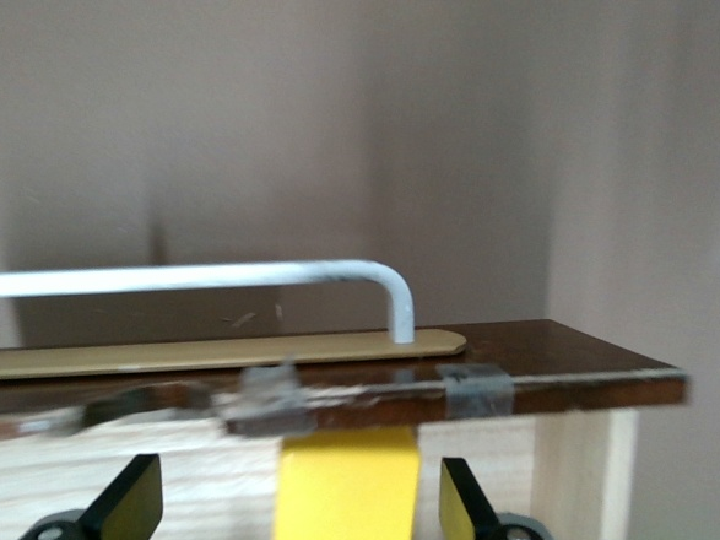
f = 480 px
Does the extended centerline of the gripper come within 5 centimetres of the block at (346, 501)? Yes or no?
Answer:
yes
